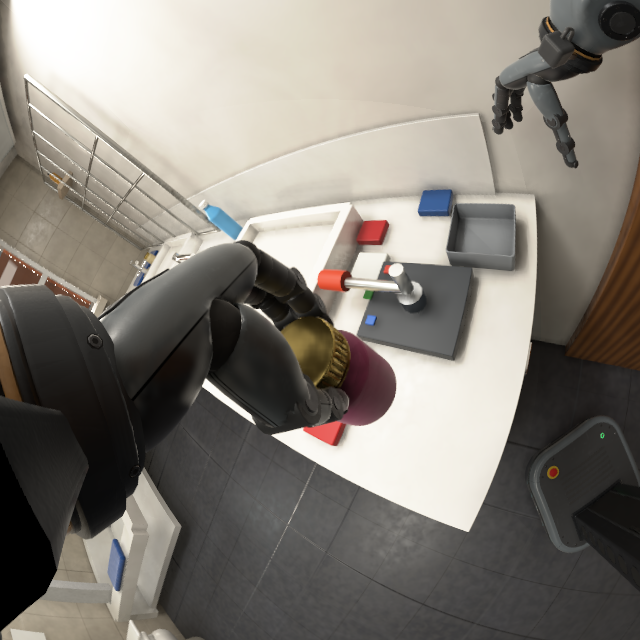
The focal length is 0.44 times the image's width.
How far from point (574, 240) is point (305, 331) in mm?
787

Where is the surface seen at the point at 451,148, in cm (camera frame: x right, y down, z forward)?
(28.3, -37.0, 48.2)

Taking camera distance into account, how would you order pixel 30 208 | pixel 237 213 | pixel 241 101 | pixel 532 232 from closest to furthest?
pixel 532 232, pixel 241 101, pixel 237 213, pixel 30 208

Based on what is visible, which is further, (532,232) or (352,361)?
(532,232)

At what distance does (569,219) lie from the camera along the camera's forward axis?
0.465 meters

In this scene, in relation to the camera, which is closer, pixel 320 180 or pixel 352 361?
pixel 352 361

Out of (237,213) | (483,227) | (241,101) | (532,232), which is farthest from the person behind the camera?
(237,213)

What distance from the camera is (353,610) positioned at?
90.1cm

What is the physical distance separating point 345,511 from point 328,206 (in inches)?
55.46

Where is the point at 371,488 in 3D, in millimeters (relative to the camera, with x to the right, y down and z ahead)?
(92, 300, 434)

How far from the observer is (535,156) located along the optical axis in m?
0.389

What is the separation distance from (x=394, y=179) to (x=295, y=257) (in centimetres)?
34.9

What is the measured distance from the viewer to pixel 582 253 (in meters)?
0.520

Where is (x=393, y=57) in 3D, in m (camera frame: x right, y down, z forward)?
(0.134, -0.480, 0.342)

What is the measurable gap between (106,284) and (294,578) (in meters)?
2.836

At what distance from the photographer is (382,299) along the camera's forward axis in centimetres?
56.2

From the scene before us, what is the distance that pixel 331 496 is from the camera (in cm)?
131.0

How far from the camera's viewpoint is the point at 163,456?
225.6cm

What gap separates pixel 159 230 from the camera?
1.753 m

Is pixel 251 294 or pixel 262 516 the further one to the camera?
pixel 262 516

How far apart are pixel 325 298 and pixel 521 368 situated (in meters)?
0.437

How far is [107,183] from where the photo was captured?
1.272 m

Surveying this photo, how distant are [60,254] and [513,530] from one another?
3658 mm
